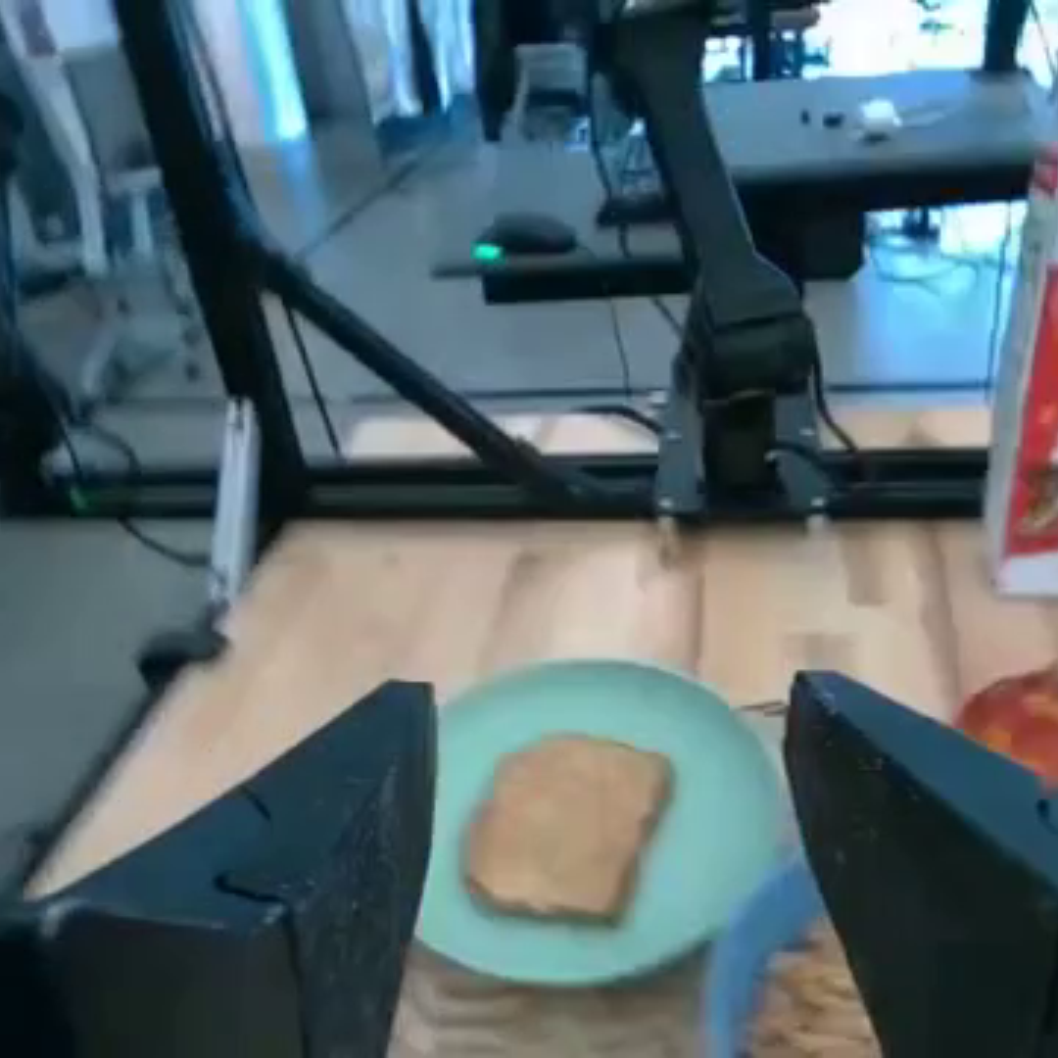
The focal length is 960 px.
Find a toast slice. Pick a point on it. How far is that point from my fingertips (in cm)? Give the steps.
Where the fingertips would meet: pixel (626, 698), depth ≈ 10.9 cm
Toast slice: pixel (562, 824), depth ≈ 45.7 cm
Ahead = object depth − fingertip depth = 45.7 − 10.9 = 34.8 cm
Right of the fingertips ≈ 0.3 cm
Down from the fingertips ≈ 11.9 cm
Distance = √(ahead² + right² + down²) = √(34.8² + 0.3² + 11.9²) = 36.8 cm
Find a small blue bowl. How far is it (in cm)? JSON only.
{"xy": [780, 912], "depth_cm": 35.6}
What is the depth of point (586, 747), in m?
0.495
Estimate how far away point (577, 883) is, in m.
0.428
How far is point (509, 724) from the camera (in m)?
0.518
